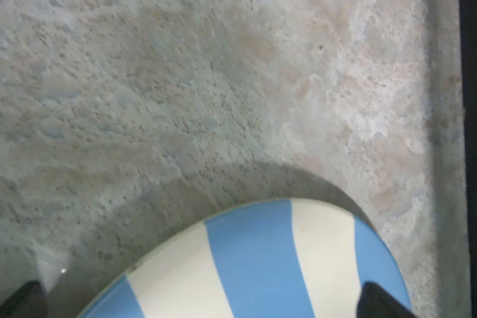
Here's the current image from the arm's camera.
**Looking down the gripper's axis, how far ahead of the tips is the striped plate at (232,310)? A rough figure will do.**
15 millimetres

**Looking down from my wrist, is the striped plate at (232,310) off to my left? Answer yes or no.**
No

